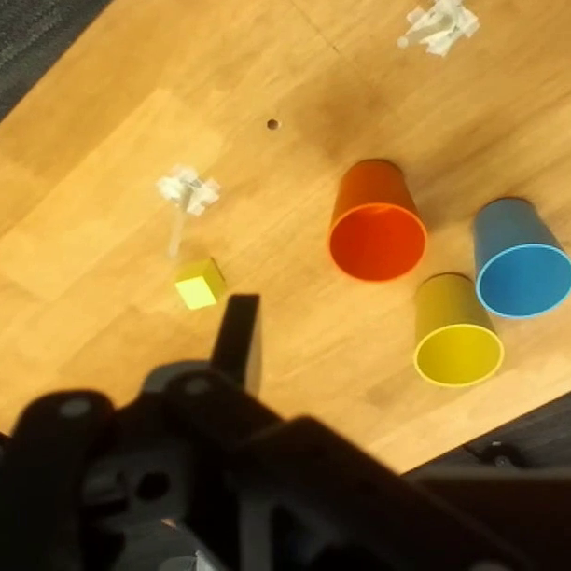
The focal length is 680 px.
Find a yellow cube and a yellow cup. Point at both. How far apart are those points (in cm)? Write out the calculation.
Yellow cube: pixel (201, 283), depth ≈ 62.5 cm
Yellow cup: pixel (462, 350), depth ≈ 63.4 cm
Gap in the image plane ≈ 24.9 cm
Depth gap = 63.4 − 62.5 = 0.9 cm
Total distance = √(gap in the image plane² + depth gap²) = √(24.9² + 0.9²) = 24.9 cm
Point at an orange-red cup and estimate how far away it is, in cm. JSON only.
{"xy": [379, 231], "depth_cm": 57.1}
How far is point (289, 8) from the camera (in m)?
0.502
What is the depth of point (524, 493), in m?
0.093
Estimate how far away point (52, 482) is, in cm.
9.1
